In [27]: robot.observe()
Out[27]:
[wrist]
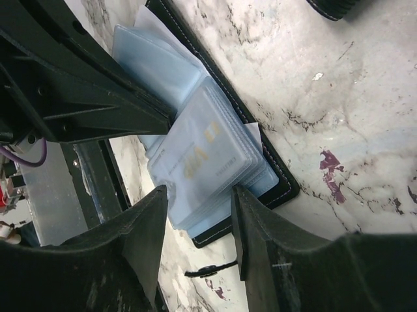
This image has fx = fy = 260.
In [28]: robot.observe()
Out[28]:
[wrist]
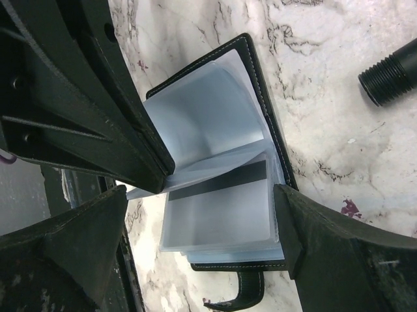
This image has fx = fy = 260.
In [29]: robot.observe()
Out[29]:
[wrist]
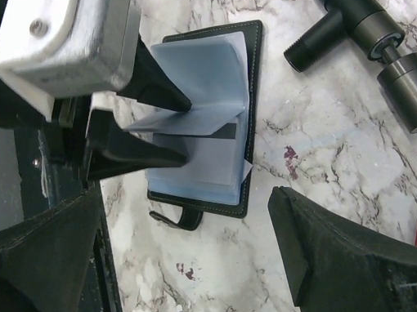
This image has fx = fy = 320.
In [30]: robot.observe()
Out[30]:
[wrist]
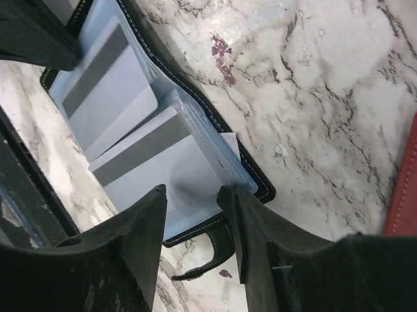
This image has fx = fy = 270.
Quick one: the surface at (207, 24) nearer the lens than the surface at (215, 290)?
yes
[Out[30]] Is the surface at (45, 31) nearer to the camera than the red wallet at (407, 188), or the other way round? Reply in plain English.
Measured from the camera, the closer of the red wallet at (407, 188) and the surface at (45, 31) is the red wallet at (407, 188).
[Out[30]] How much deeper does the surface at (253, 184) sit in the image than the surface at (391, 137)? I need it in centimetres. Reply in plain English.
Relative to the surface at (391, 137), the surface at (253, 184) is further back by 3.4 cm.
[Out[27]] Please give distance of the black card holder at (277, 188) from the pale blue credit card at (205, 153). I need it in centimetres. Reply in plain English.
The pale blue credit card at (205, 153) lies at a distance from the black card holder at (277, 188) of about 4.5 cm.
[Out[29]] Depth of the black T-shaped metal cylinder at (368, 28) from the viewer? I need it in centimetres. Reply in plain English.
Judging by eye, the black T-shaped metal cylinder at (368, 28) is 19.0 cm from the camera.
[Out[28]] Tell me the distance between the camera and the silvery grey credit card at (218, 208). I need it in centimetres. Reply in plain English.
The silvery grey credit card at (218, 208) has a depth from the camera of 16.9 cm.
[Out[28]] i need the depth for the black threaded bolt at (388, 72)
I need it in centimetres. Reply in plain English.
Measured from the camera, the black threaded bolt at (388, 72) is 11.5 cm away.
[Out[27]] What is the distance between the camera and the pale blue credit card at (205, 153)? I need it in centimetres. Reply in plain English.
Judging by eye, the pale blue credit card at (205, 153) is 15.0 cm from the camera.
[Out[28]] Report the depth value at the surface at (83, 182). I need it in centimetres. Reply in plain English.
Relative to the camera, the surface at (83, 182) sits at a depth of 30.2 cm.
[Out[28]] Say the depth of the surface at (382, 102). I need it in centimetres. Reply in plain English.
Judging by eye, the surface at (382, 102) is 12.2 cm from the camera.
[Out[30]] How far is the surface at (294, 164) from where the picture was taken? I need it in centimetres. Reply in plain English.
The distance between the lens and the surface at (294, 164) is 13.7 cm.
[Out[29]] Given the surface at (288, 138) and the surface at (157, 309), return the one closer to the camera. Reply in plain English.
Of the surface at (288, 138) and the surface at (157, 309), the one in front from the camera's view is the surface at (288, 138).
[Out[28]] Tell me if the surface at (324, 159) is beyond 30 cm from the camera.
no
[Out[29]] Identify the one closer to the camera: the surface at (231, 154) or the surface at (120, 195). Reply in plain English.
Between the surface at (231, 154) and the surface at (120, 195), the one that comes first in depth is the surface at (231, 154).
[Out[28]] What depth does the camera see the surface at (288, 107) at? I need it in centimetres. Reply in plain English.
Looking through the camera, the surface at (288, 107) is about 16.1 cm away.
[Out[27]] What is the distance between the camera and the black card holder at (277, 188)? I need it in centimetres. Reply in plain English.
Along the camera's viewing axis, the black card holder at (277, 188) is 13.7 cm out.
